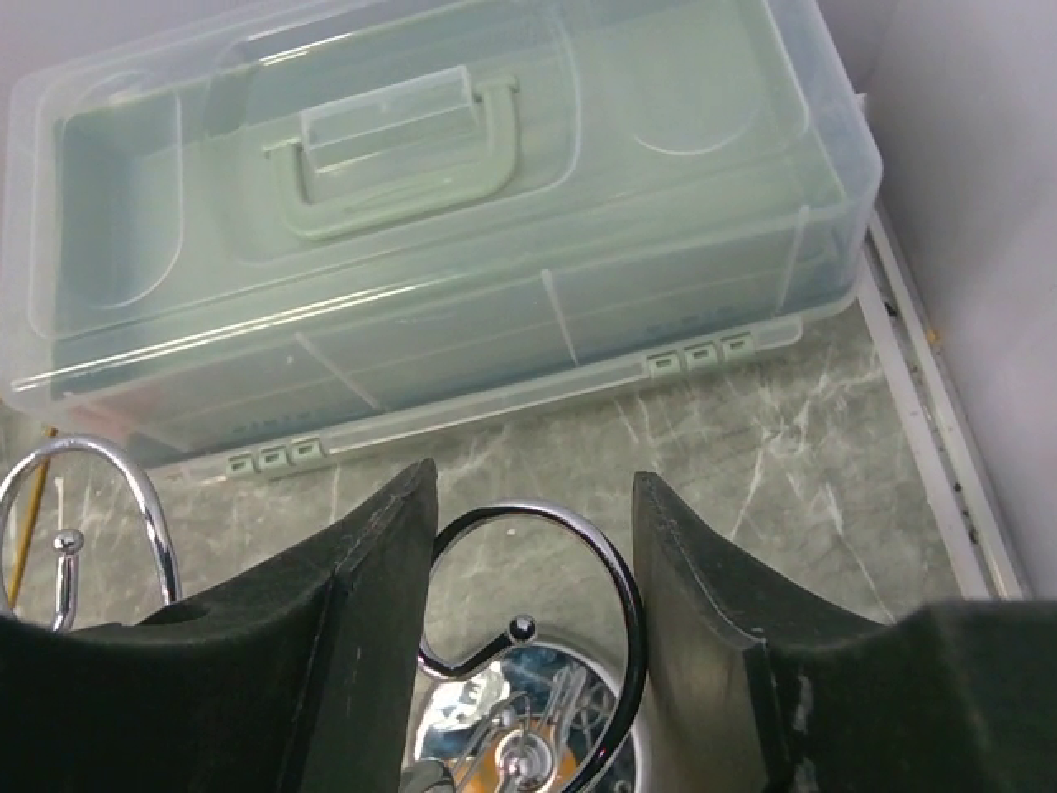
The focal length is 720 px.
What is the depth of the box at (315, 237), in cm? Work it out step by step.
Physical size ≈ 41.1 cm
Opposite edges: (4, 237), (861, 237)
Size in pixels = 861 − 4 = 857 px
Distance from the camera = focal length × physical size ÷ size in pixels = 720 × 41.1 ÷ 857 = 34.5 cm
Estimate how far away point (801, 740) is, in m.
0.05
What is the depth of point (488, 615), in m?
0.47
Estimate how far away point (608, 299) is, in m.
0.33
